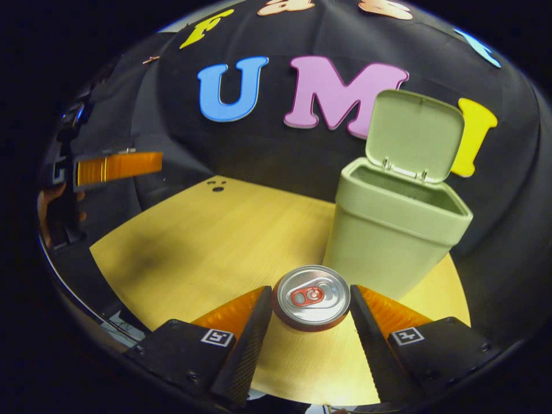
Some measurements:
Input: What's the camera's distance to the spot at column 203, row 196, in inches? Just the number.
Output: 29.7
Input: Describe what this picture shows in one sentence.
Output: A gripper holds a drink can over a wooden table beside an open pale green bin, with colorful letters on a black backdrop behind.
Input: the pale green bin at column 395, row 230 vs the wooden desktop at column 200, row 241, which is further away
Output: wooden desktop
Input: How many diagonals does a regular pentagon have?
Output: A regular pentagon has five diagonals.
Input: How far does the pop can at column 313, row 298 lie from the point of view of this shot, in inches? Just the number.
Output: 4.4
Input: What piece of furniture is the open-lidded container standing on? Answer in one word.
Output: Table
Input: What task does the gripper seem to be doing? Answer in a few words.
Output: Throwing a can away.
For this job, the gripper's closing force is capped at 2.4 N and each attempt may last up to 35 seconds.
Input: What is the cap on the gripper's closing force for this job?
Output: The closing force is capped at 2.4 N.
